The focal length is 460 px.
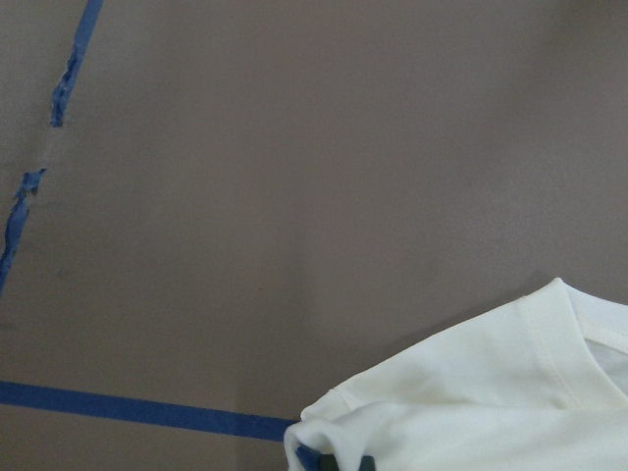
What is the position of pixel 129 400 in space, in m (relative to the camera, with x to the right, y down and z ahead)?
(-0.088, 0.077, 0.216)

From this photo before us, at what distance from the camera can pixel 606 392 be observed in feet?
0.74

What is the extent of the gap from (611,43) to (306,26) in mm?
202

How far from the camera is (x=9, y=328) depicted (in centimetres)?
22.4

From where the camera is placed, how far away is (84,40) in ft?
0.92

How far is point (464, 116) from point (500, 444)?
0.596 ft

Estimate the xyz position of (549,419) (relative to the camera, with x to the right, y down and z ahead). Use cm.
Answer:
(11.3, 8.8, 22.0)

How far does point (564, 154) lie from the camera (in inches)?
10.65

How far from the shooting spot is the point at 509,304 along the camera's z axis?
0.24 m

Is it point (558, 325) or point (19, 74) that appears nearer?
point (558, 325)

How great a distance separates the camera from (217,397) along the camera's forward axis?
218 millimetres

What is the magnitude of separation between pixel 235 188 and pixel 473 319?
14.4 cm

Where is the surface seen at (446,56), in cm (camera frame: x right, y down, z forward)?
(8.4, -11.5, 28.9)

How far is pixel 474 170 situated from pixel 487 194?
0.02 meters

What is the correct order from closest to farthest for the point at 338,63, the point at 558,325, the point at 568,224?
the point at 558,325, the point at 568,224, the point at 338,63

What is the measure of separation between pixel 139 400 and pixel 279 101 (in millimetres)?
179

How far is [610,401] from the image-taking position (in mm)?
224

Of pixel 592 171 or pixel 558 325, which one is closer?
pixel 558 325

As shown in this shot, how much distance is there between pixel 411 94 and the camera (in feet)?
0.91

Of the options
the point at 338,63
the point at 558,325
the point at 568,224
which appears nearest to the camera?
the point at 558,325

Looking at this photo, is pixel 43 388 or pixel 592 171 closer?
pixel 43 388

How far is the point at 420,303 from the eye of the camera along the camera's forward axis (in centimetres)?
23.7

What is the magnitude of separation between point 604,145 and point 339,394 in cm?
21.6
